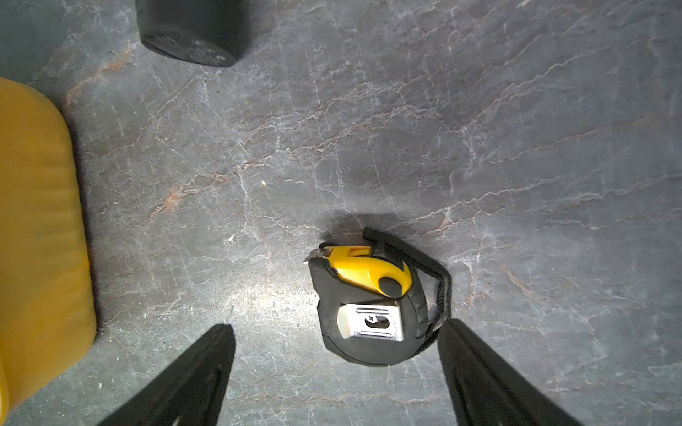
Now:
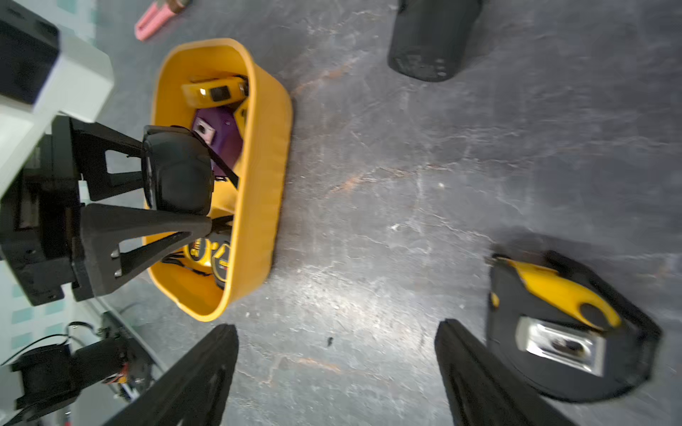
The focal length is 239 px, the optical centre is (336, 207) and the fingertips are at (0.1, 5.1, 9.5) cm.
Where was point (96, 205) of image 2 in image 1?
out of view
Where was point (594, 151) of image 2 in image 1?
[379, 124]
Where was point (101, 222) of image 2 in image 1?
out of view
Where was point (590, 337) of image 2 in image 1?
[390, 308]
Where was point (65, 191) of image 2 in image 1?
out of view
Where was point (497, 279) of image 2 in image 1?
[314, 276]
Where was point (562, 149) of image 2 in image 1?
[355, 126]
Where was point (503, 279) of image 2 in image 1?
[318, 275]
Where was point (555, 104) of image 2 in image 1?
[340, 80]
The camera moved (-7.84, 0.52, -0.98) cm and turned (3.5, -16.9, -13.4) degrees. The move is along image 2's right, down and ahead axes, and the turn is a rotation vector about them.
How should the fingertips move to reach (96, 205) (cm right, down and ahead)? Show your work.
Match in image 1: out of view, so can't triangulate
Depth by eye ~ 14.8 cm
Right of the camera = (x - centre x) * depth / focal length = (96 - 336) * 14.8 / 239 = -14.9 cm
Down from the camera = (y - centre y) * depth / focal length = (205 - 207) * 14.8 / 239 = -0.1 cm
From the fingertips = (right, down, depth) - fingertips = (-14.9, -0.1, 14.8) - (0.1, 5.1, 9.5) = (-15.0, -5.2, 5.3) cm
Is that point where the fingertips would close? no
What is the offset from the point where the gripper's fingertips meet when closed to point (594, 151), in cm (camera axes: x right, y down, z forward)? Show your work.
Match in image 1: (379, 124)
Lens distortion: small
Without the rotation = (379, 124) rotated by (-3.5, 16.9, 13.4) degrees = (475, 153)
Parallax in x = 475 - 594 = -119 px
Pixels from centre = 475 - 336 = 139 px
Depth = (focal length * move right - pixels from centre * move ahead) / parallax = (239 * (-7.84) - 139 * (-0.98)) / (-119) = (-1873.76 - (-136.22)) / (-119) = -1737.54 / (-119) = 14.6 cm
Right of the camera ~ 15.9 cm
Down from the camera ~ -3.2 cm
From the fingertips = (right, down, depth) - fingertips = (15.9, -3.2, 14.6) - (0.1, 5.1, 9.5) = (15.8, -8.3, 5.1) cm
Is that point where the fingertips would close? no
